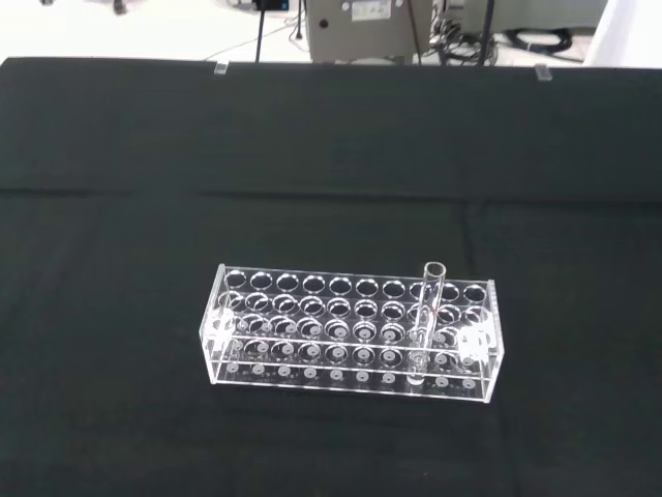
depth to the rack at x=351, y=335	55.4 cm
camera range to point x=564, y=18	232.9 cm
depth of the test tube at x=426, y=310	51.6 cm
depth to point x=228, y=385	56.8 cm
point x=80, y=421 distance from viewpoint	54.2 cm
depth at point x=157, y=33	254.1 cm
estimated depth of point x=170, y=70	98.1 cm
